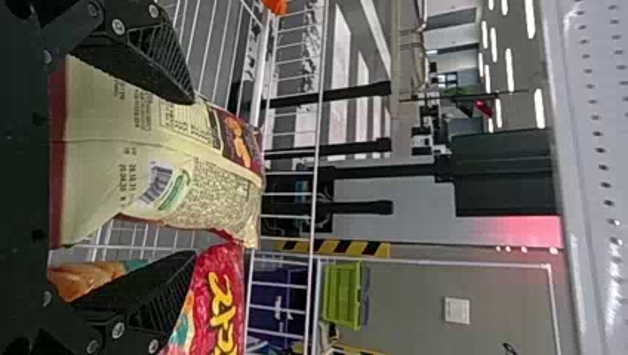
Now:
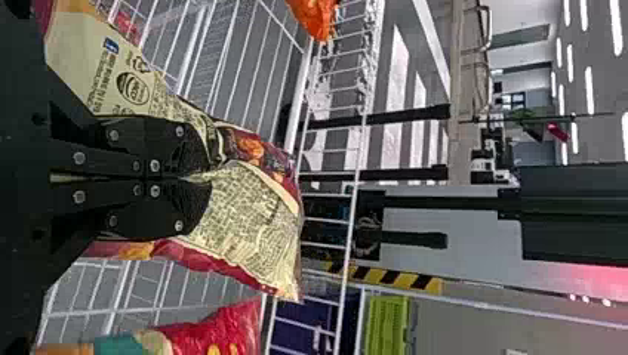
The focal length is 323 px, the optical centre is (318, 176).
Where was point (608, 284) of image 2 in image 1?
[525, 233]
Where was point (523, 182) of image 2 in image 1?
[455, 150]
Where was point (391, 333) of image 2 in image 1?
[347, 295]
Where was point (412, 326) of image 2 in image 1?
[365, 287]
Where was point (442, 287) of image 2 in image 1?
[390, 251]
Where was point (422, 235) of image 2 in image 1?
[370, 204]
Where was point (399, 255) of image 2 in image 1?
[349, 224]
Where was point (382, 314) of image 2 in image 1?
[338, 279]
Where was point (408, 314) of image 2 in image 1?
[360, 277]
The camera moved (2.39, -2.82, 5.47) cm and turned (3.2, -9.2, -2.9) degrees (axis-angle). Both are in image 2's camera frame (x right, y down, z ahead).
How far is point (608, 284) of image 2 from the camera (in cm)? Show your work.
Same point in image 1: (525, 233)
Lens distortion: small
Corrected for the turn = (525, 233) rotated by (-3.2, 9.2, 2.9) degrees = (607, 274)
Parallax in y = 274 - 284 = -10 px
Pixels from centre = 274 - 176 = 98 px
Depth = (focal length * move down - pixels from centre * move ahead) / parallax = (323 * (-2.82) - 98 * 5.47) / (-10) = (-910.86 - 536.06) / (-10) = -1446.92 / (-10) = 144.7 cm
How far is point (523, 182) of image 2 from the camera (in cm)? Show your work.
Same point in image 1: (455, 150)
Lens distortion: small
Corrected for the turn = (455, 150) rotated by (-3.2, 9.2, 2.9) degrees = (522, 176)
Parallax in y = 176 - 182 = -6 px, too small to triangulate
Depth by eye ≈ 109.5 cm
